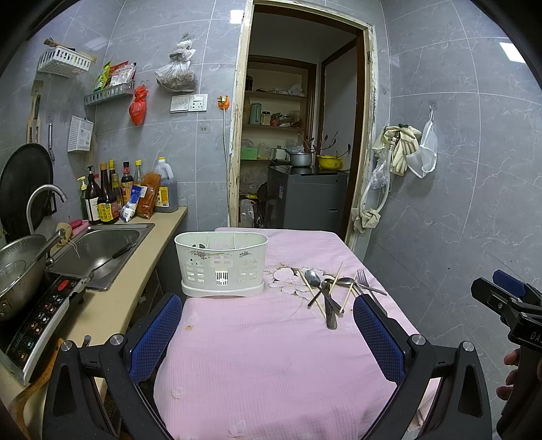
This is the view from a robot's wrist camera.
Of the spot at (332, 348) and the spot at (361, 68), which one is farther from the camera?
Answer: Comparing how far the spot at (361, 68) and the spot at (332, 348) are from the camera, the farther is the spot at (361, 68).
how far away is the spot at (114, 99) from the camera in this shot
Answer: The spot at (114, 99) is at a depth of 63.9 cm.
I'd like the distance from the camera to the spot at (153, 160).
Answer: The estimated depth of the spot at (153, 160) from the camera is 84.4 cm.
Tell me how far into the scene the spot at (316, 294) sits, measured from the camera.
Answer: Seen from the camera, the spot at (316, 294) lies at a depth of 46.1 cm.
What distance separates the spot at (347, 393) from the camera?
Answer: Along the camera's viewing axis, the spot at (347, 393) is 23.2 cm out.
